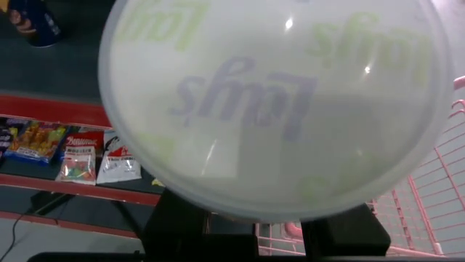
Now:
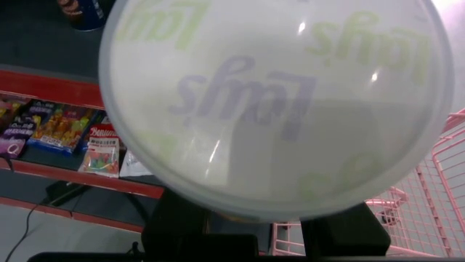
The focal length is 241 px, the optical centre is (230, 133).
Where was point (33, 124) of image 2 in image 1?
[9, 136]
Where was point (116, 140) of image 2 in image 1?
[92, 147]
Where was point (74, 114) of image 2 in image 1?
[50, 124]
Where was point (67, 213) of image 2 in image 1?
[52, 221]
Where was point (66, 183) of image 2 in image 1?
[50, 192]
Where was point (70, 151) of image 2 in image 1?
[47, 161]
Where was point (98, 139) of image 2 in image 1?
[74, 148]
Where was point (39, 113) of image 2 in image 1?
[16, 124]
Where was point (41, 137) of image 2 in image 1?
[18, 149]
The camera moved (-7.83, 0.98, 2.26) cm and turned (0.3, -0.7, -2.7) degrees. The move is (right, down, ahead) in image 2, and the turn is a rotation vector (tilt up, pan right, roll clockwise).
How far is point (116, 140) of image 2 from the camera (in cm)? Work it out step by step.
In image 1: (92, 147)
Lens distortion: small
Without the rotation = (92, 147) rotated by (-0.3, 0.7, 2.7) degrees = (95, 142)
Shift in x = 95 - 116 = -21 px
Pixels from centre = 95 - 230 = -135 px
Depth = (focal length * move right - pixels from centre * move ahead) / shift = (241 * (-7.83) - (-135) * 2.26) / (-21) = (-1887.03 - (-305.1)) / (-21) = -1581.93 / (-21) = 75.3 cm
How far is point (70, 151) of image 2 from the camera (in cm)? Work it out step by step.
In image 1: (47, 161)
Lens distortion: small
Without the rotation = (47, 161) rotated by (-0.3, 0.7, 2.7) degrees = (50, 154)
Shift in x = 50 - 70 = -20 px
Pixels from centre = 50 - 230 = -180 px
Depth = (focal length * move right - pixels from centre * move ahead) / shift = (241 * (-7.83) - (-180) * 2.26) / (-20) = (-1887.03 - (-406.8)) / (-20) = -1480.23 / (-20) = 74.0 cm
